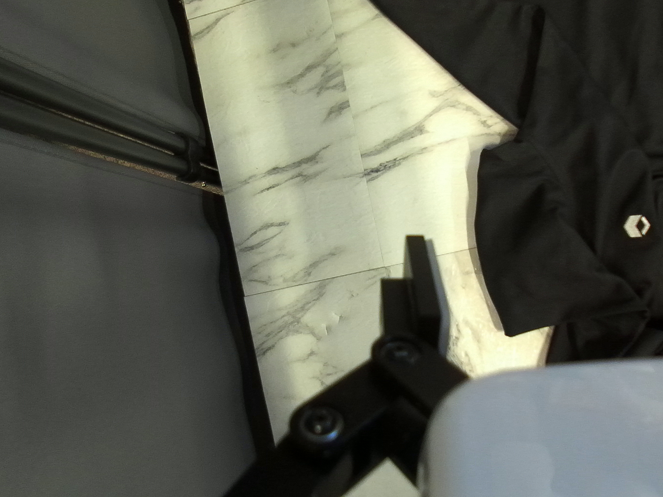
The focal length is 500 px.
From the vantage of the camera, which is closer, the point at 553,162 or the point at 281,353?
the point at 553,162

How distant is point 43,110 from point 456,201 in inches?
13.94

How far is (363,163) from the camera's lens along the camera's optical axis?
517mm

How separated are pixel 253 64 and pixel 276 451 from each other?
517mm

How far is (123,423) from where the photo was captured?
36.8 centimetres

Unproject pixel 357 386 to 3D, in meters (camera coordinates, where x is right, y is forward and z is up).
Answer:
(0.005, 0.100, -0.028)

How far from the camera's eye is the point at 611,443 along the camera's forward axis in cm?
6.3

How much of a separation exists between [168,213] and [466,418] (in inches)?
18.02

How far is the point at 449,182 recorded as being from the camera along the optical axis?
498 millimetres

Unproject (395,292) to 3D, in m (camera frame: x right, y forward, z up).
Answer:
(0.016, 0.127, -0.011)

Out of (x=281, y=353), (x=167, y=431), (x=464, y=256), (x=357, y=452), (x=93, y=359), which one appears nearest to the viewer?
(x=357, y=452)

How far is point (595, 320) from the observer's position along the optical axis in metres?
0.448

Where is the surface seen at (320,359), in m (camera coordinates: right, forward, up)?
(-0.011, 0.522, -0.116)

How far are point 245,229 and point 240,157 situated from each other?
0.078m

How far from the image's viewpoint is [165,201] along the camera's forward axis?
48.8 cm

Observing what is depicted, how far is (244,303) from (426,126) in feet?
0.877

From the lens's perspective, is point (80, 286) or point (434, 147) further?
point (434, 147)

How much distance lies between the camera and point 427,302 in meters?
0.110

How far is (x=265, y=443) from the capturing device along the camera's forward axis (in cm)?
53.4

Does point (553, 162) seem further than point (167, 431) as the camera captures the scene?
Yes

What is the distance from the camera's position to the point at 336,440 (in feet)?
0.290

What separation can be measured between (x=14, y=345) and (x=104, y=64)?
241mm

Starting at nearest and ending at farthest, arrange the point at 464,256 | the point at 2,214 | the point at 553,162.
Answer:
the point at 2,214
the point at 553,162
the point at 464,256
